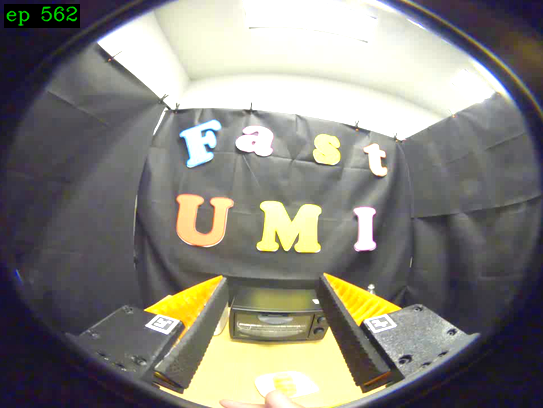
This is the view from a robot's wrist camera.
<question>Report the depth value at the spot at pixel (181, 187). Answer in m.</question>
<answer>About 0.927m from the camera.</answer>
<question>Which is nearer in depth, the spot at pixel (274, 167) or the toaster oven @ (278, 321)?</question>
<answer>The toaster oven @ (278, 321) is closer to the camera.</answer>
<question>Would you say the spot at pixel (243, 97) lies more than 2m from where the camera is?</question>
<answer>No</answer>
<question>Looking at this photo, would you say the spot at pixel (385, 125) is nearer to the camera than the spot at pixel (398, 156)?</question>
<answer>No</answer>
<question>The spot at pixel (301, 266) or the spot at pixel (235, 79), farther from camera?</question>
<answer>The spot at pixel (235, 79) is the more distant one.</answer>
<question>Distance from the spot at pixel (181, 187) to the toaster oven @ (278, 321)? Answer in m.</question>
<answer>It's about 0.882m.</answer>
